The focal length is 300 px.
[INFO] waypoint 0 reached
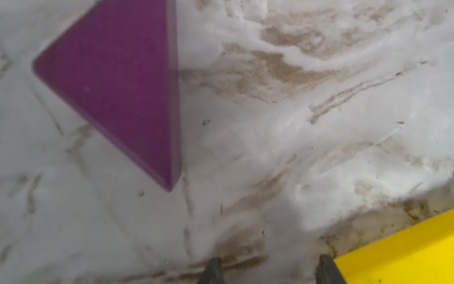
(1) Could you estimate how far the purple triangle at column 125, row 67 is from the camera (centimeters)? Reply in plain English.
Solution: 7.3 centimetres from the camera.
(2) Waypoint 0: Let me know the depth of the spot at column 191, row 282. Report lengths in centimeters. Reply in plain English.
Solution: Somewhere near 10.5 centimetres.
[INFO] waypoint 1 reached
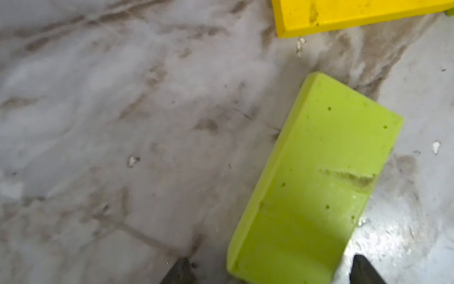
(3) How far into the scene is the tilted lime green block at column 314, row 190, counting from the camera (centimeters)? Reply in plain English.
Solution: It's about 8.6 centimetres away.
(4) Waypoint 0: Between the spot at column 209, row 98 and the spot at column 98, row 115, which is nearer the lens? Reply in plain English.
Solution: The spot at column 98, row 115 is closest.
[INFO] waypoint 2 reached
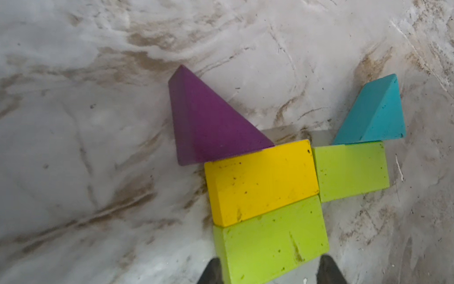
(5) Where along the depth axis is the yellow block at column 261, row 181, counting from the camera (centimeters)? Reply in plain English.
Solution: It's about 15.6 centimetres away.
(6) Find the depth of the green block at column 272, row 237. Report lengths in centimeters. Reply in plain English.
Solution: Somewhere near 15.6 centimetres.
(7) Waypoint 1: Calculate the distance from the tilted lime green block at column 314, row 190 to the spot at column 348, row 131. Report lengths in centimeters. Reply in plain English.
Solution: Roughly 1.9 centimetres in a straight line.
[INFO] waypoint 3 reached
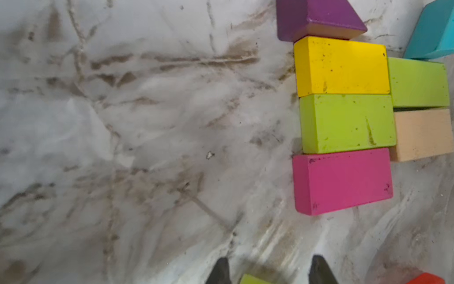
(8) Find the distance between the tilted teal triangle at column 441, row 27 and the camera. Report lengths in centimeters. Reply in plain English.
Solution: 17.5 centimetres.
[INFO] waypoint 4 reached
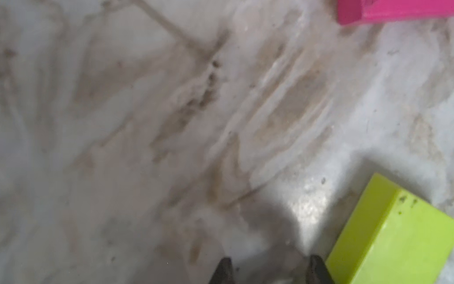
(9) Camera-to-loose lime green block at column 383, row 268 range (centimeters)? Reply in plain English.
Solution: 9.0 centimetres or so.
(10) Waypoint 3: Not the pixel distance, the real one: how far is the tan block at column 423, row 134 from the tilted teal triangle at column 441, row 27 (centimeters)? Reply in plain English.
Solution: I get 6.9 centimetres.
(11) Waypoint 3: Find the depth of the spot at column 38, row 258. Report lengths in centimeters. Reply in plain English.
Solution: 12.6 centimetres or so.
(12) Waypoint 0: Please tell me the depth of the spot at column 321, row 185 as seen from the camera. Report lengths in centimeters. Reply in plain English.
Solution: It's about 10.5 centimetres away.
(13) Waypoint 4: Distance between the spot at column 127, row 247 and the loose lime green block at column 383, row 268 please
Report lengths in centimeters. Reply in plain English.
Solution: About 7.8 centimetres, straight-line.
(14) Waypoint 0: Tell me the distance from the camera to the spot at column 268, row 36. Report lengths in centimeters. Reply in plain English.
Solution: Maybe 10.2 centimetres.
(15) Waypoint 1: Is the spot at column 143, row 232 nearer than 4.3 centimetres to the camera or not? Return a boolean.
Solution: false
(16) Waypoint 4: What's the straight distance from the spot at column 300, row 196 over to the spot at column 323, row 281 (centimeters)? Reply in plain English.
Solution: I get 2.5 centimetres.
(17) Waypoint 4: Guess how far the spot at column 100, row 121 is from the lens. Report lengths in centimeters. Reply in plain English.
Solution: Maybe 8.9 centimetres.
